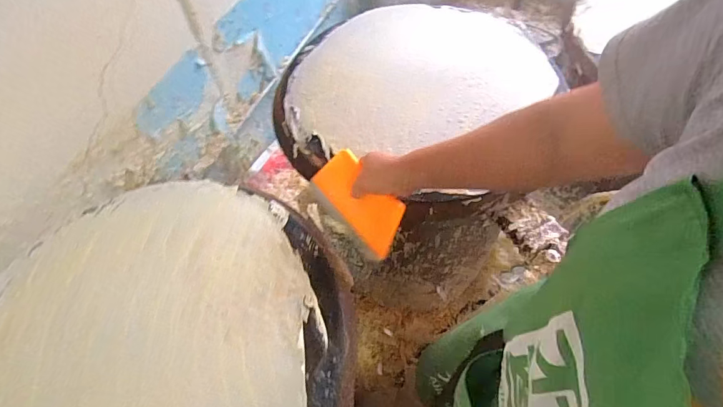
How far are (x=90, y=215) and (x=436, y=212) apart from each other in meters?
0.643

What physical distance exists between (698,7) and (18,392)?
2.816 ft

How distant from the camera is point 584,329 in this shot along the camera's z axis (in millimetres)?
235

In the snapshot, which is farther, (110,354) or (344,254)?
(344,254)

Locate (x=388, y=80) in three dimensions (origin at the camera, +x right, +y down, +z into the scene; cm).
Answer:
(5.9, -27.5, 90.0)

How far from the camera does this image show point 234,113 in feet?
4.804

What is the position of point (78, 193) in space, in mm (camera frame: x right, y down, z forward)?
(-682, -23, 970)

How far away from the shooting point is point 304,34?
5.599 ft

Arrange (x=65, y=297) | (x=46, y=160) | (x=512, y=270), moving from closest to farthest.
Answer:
(x=65, y=297), (x=46, y=160), (x=512, y=270)

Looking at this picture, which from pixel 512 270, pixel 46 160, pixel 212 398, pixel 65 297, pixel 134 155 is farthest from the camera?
pixel 512 270

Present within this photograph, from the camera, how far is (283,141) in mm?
844

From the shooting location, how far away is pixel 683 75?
233mm

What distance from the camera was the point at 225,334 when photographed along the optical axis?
601 millimetres

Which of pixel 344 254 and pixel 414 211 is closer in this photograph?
pixel 414 211

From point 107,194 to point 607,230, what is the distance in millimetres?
1123

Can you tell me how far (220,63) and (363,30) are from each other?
532 mm

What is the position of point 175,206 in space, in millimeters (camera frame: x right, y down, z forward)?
(-338, 5, 730)

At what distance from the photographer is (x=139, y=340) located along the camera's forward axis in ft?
1.959

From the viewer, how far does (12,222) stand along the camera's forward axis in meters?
0.845

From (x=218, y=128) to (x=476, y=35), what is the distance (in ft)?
2.931

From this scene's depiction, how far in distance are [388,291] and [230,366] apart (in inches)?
27.16

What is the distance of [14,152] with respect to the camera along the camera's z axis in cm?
84.0

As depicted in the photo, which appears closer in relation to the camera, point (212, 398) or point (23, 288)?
point (212, 398)
